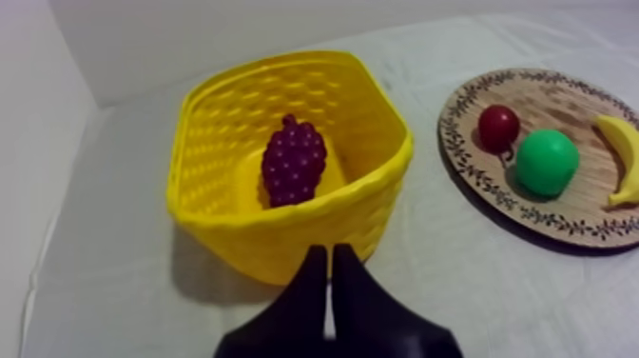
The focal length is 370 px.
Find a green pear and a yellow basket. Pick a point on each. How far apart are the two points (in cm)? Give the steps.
Green pear: pixel (547, 163), depth ≈ 30.3 cm
Yellow basket: pixel (239, 238), depth ≈ 23.9 cm
Difference across the image ≈ 27.7 cm
Depth difference = 30.3 - 23.9 = 6.4 cm
Straight-line distance = sqrt(difference across the image^2 + depth difference^2) = sqrt(27.7^2 + 6.4^2) = 28.4 cm
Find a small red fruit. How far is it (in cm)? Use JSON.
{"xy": [498, 127], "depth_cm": 36.7}
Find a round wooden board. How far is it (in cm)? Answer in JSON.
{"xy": [561, 91], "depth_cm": 44.4}
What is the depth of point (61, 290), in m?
0.343
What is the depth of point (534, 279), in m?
0.277
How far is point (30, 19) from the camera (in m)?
0.415
